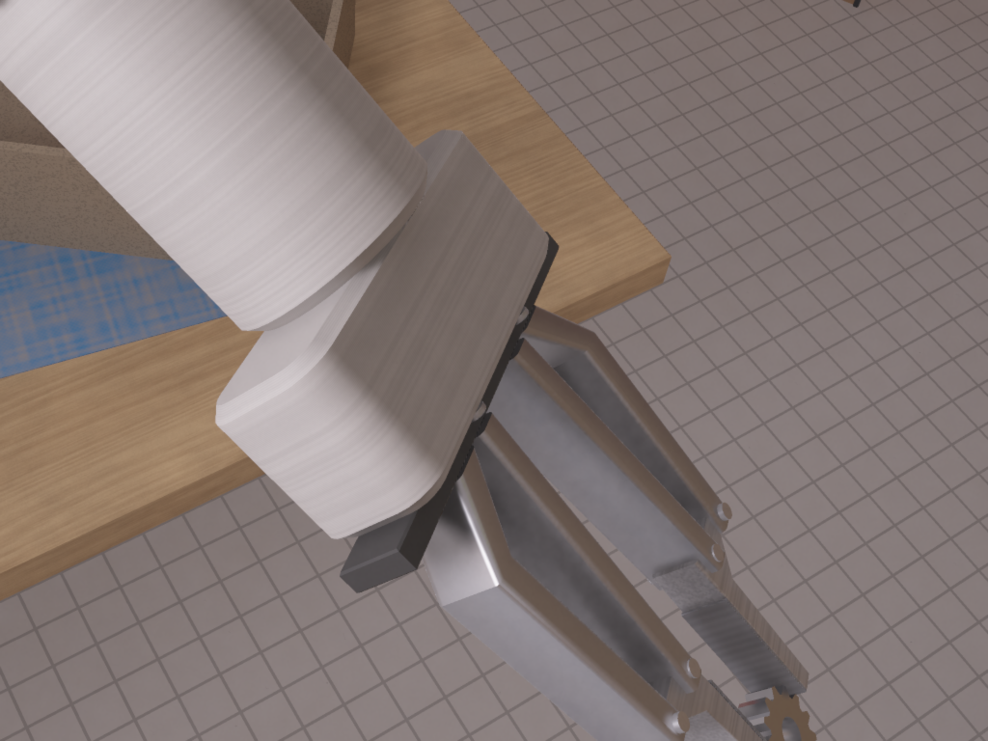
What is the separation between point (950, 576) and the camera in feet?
5.515

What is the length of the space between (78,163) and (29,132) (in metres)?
0.121

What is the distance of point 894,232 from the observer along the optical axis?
79.16 inches

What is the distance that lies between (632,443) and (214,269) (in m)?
0.122

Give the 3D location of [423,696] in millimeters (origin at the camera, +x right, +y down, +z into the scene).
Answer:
(-83, 381, 1523)

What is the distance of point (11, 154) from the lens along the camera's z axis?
665 mm

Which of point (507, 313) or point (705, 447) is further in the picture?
point (705, 447)

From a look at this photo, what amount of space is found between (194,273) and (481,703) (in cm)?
133.3

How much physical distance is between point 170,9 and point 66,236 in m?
0.519

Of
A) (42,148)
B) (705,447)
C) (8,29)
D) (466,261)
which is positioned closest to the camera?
(8,29)

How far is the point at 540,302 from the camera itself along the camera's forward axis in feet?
2.417

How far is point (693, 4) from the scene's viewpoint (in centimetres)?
226.6

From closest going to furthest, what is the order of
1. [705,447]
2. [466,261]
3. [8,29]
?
[8,29]
[466,261]
[705,447]

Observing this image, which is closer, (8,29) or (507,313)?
(8,29)

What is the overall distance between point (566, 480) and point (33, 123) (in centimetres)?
56.8

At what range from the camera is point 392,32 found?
84.9 cm

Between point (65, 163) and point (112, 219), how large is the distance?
44 millimetres

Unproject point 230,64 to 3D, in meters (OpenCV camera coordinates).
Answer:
(-0.048, -0.055, 0.235)

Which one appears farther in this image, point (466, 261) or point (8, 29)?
point (466, 261)

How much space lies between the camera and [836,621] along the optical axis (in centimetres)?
162.9

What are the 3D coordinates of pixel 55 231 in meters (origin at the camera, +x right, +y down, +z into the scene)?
(-0.240, -0.076, 0.713)

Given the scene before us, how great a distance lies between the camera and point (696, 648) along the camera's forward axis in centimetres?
159.0

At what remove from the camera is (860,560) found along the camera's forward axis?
5.517 ft
